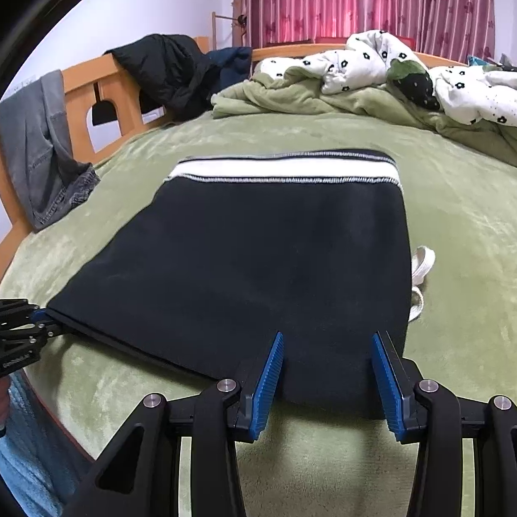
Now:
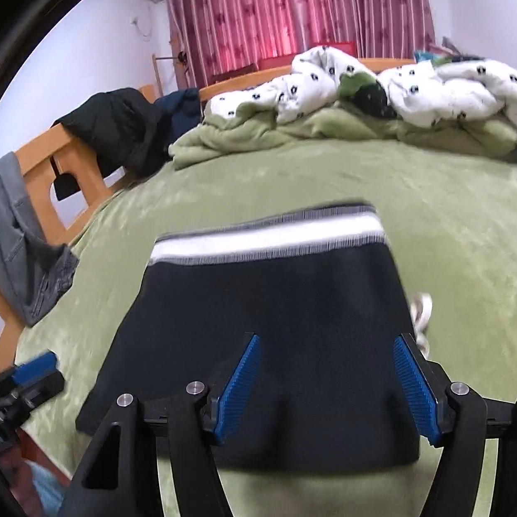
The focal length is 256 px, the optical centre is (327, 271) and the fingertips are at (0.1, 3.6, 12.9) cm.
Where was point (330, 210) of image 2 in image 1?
[351, 154]
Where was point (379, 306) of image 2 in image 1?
[381, 242]
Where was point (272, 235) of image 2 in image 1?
[290, 165]
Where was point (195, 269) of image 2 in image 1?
[209, 186]
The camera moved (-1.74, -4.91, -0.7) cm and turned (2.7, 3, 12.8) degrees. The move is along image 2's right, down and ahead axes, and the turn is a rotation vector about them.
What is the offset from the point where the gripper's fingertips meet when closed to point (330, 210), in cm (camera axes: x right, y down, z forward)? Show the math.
In image 1: (351, 154)
Lens distortion: too large to triangulate
Estimated depth: about 26.0 cm
Right of the camera: about 0.3 cm
Down from the camera: about -6.4 cm
Offset = (right, down, depth) - fingertips = (0.3, -6.4, 26.0) - (0.1, 3.6, 12.9) = (0.2, -10.0, 13.1) cm
Would closing now pinch that exact spot? no
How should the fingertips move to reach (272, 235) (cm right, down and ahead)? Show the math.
In image 1: (290, 165)
Lens distortion: too large to triangulate
Estimated depth: about 26.1 cm
Right of the camera: about -5.7 cm
Down from the camera: about -3.8 cm
Offset = (right, down, depth) - fingertips = (-5.7, -3.8, 26.1) - (0.1, 3.6, 12.9) = (-5.8, -7.4, 13.2) cm
Would closing now pinch that exact spot? no
